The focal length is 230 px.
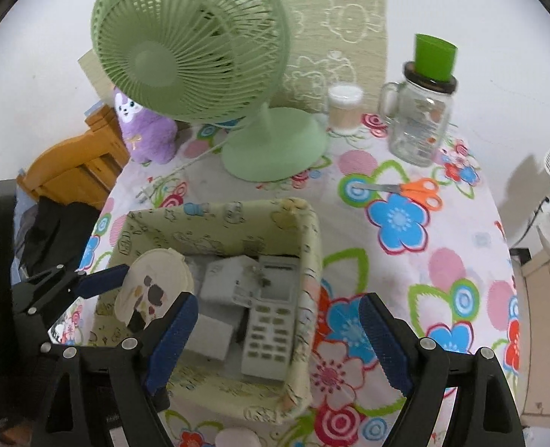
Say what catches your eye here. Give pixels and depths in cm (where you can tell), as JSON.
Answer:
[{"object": "pale green fabric box", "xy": [310, 239], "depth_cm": 15.8}, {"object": "worktop", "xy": [469, 262], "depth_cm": 20.5}, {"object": "green desk fan", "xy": [276, 152], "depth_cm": 32.8}, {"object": "clear glass jar", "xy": [419, 126]}]

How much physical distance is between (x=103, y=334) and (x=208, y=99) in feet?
0.802

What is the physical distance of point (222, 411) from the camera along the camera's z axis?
0.106 metres

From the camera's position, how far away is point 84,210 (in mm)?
710

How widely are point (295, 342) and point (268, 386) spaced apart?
81mm

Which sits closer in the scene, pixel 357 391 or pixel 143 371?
pixel 143 371

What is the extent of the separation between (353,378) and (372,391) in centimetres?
2.5

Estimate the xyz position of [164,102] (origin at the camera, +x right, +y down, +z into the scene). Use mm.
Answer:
(-111, -123, 193)

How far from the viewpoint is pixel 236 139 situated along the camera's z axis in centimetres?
35.7

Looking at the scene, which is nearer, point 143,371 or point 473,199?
point 143,371

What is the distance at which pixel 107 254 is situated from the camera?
12.85 inches

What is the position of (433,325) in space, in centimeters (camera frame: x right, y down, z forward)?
(16.5, 10.4, 18.4)

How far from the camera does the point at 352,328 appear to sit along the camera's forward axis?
0.205m

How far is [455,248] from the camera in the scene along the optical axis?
0.716 feet

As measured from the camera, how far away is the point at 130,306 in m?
0.152

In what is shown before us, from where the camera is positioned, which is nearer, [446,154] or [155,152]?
[446,154]

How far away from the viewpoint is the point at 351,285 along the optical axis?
0.229 meters

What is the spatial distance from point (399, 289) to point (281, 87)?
0.372 m
